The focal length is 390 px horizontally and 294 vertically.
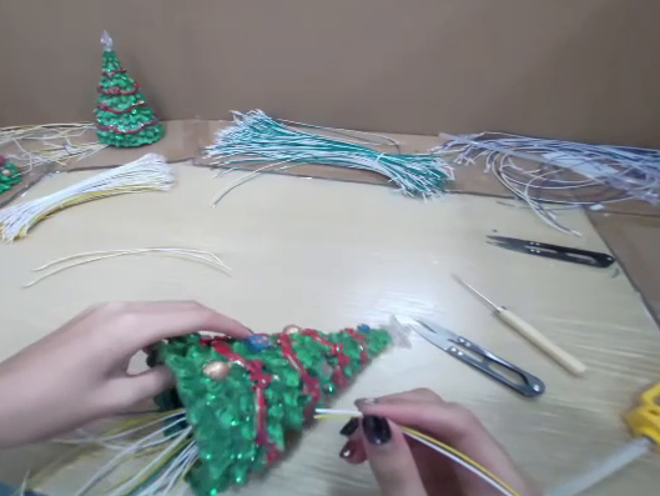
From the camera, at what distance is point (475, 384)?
324mm

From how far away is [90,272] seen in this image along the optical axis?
0.351 metres

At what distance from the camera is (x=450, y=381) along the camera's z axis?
32.4 cm

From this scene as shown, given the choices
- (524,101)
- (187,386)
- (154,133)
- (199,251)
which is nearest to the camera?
(187,386)

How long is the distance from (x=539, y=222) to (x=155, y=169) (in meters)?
0.458

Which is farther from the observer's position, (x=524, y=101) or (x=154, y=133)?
(x=524, y=101)

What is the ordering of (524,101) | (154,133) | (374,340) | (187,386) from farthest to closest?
(524,101)
(154,133)
(374,340)
(187,386)

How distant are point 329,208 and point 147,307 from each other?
0.954 feet

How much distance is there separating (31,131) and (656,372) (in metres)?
0.803

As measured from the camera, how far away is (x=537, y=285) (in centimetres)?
39.8

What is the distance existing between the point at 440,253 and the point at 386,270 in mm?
66

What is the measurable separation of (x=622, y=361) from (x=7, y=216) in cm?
58.1

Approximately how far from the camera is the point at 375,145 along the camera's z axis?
0.565m

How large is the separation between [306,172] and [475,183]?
8.26 inches

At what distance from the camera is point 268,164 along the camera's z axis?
514mm

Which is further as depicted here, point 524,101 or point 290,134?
point 524,101

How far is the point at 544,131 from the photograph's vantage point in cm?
62.0

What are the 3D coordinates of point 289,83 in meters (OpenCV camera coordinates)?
(-0.063, -0.344, 0.569)

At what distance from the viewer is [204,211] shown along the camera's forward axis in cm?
43.5

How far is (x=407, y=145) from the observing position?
1.895 ft

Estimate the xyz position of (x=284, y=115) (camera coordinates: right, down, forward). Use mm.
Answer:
(-73, -285, 592)

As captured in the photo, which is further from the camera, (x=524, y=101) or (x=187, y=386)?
(x=524, y=101)

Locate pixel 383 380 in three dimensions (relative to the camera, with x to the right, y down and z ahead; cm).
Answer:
(3.4, 12.3, 31.9)
